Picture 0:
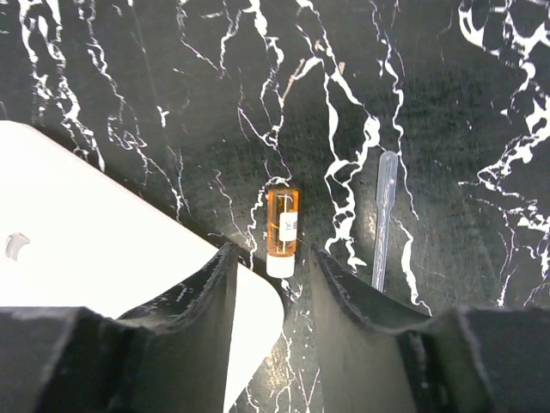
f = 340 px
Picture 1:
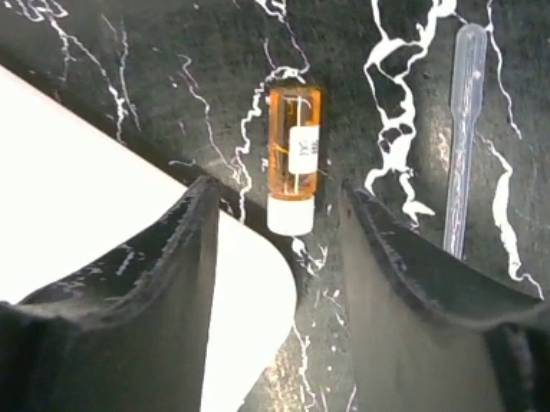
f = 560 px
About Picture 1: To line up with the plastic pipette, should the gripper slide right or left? right
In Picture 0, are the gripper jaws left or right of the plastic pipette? left
